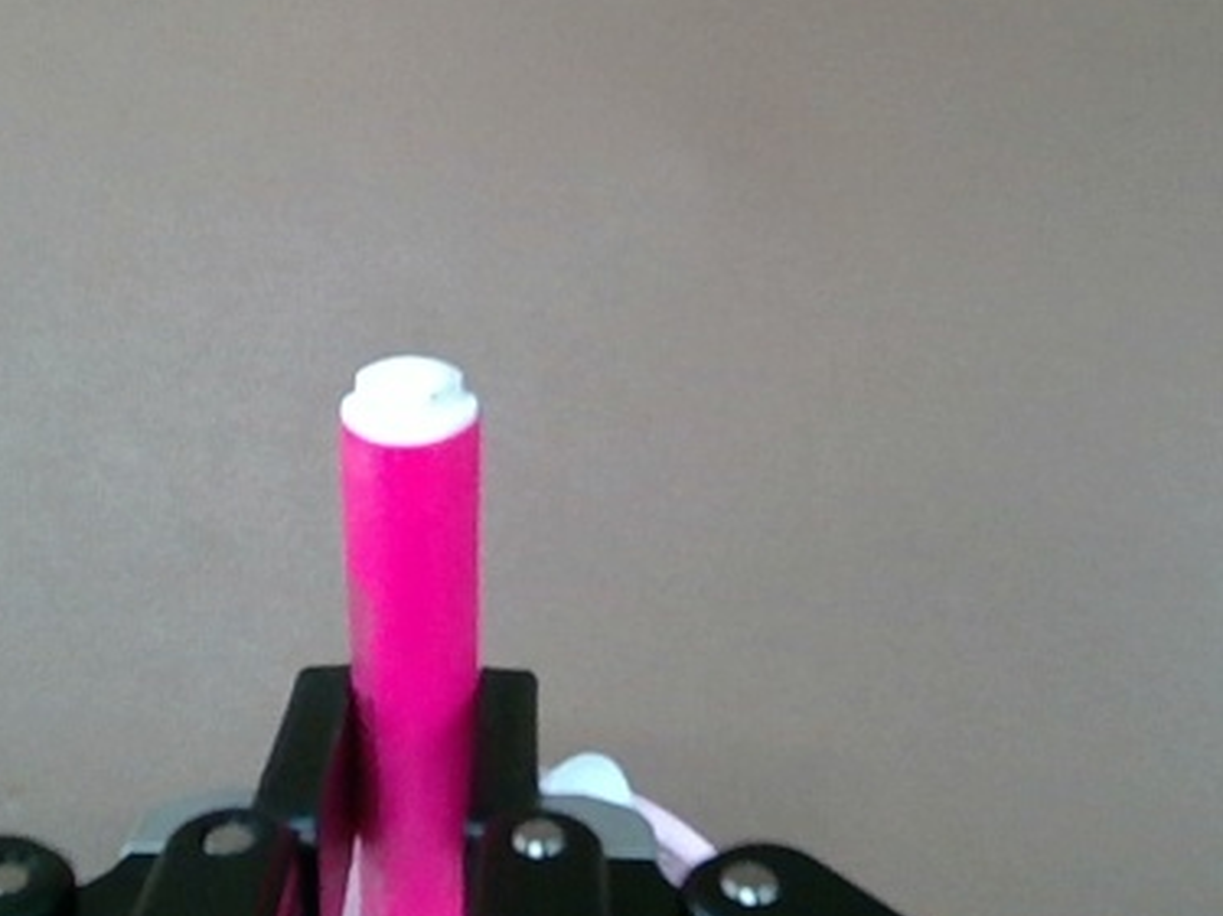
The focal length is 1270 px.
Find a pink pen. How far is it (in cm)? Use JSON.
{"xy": [409, 418], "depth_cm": 13.2}
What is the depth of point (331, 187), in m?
0.339
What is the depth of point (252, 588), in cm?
30.3
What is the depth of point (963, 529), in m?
0.308
